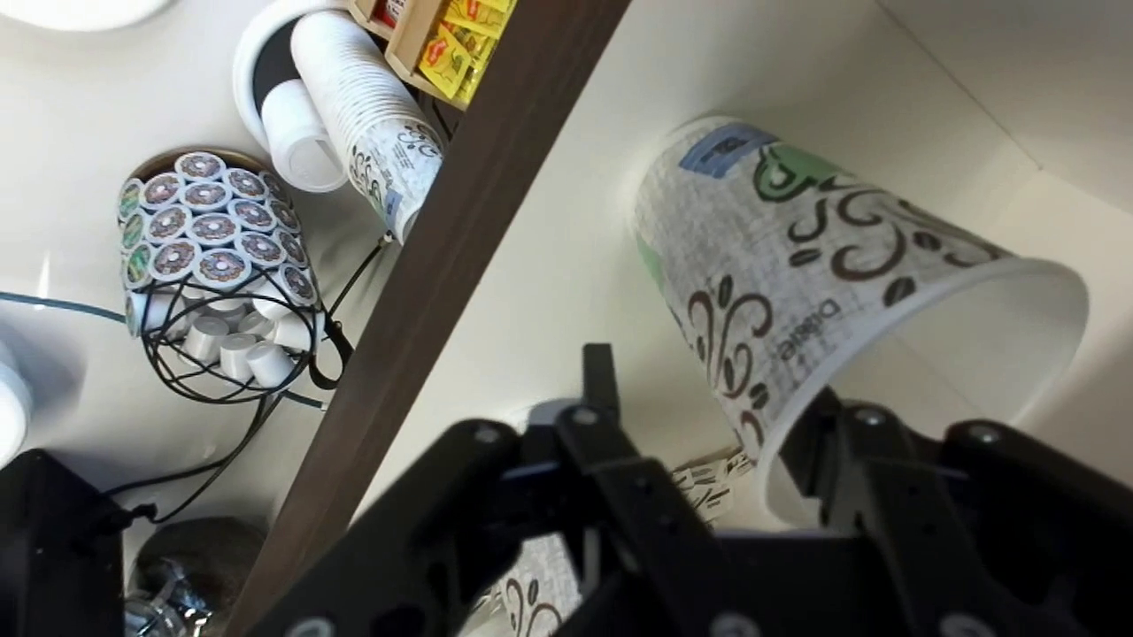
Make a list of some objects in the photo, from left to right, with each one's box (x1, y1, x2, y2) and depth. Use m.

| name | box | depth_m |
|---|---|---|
| coffee pod | [118, 178, 144, 223] | 0.716 |
| coffee pod | [119, 211, 147, 254] | 0.671 |
| coffee pod | [121, 243, 154, 290] | 0.644 |
| coffee pod | [125, 292, 187, 340] | 0.639 |
| coffee pod | [140, 173, 186, 211] | 0.696 |
| coffee pod | [144, 204, 192, 244] | 0.657 |
| coffee pod | [150, 239, 201, 282] | 0.631 |
| coffee pod | [174, 151, 227, 182] | 0.726 |
| coffee pod | [180, 182, 233, 213] | 0.687 |
| coffee pod | [186, 212, 240, 247] | 0.658 |
| coffee pod | [194, 249, 251, 292] | 0.631 |
| coffee pod | [220, 334, 259, 384] | 0.723 |
| coffee pod | [222, 168, 268, 201] | 0.732 |
| coffee pod | [227, 200, 277, 233] | 0.694 |
| coffee pod | [235, 233, 287, 268] | 0.666 |
| coffee pod | [246, 342, 295, 389] | 0.729 |
| coffee pod | [266, 199, 302, 234] | 0.744 |
| coffee pod | [273, 230, 310, 269] | 0.715 |
| yellow condiment packet | [419, 25, 472, 99] | 0.575 |
| patterned paper cup | [634, 118, 1088, 512] | 0.147 |

